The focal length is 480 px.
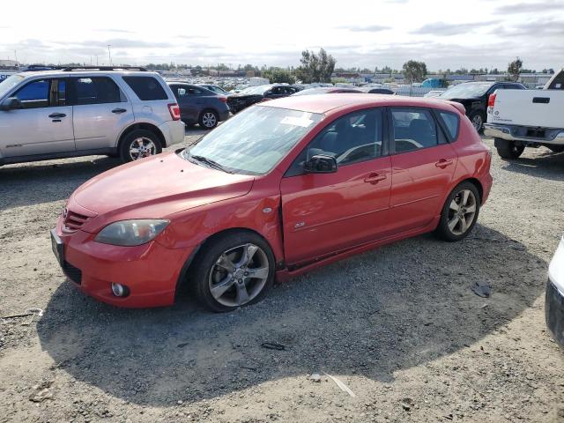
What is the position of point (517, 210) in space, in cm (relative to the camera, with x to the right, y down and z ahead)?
(329, -2, 672)

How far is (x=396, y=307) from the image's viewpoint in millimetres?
3984

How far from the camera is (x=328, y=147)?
419cm

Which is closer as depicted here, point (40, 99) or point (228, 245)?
point (228, 245)

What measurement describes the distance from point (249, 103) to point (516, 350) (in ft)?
58.8

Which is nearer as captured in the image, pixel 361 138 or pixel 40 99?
pixel 361 138

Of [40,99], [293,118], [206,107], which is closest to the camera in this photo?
[293,118]

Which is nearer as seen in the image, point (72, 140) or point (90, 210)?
point (90, 210)

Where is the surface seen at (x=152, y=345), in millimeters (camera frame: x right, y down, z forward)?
(-917, 948, 3422)

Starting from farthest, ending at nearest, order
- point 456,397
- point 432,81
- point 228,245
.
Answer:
point 432,81
point 228,245
point 456,397

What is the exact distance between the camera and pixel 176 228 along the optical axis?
345cm

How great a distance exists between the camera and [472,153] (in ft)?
17.0

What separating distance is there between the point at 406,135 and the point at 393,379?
2504mm

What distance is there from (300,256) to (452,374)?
1.49m

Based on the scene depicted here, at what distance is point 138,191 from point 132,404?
163 centimetres

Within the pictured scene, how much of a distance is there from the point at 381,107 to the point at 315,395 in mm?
2798

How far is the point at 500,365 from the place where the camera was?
129 inches

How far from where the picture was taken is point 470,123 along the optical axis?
5328 millimetres

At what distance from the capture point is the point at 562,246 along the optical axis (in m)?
3.01

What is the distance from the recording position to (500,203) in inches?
279

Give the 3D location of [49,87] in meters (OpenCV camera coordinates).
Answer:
(-3.88, -2.07, 8.06)

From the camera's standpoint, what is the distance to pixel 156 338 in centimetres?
350

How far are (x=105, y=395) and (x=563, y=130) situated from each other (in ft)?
29.2
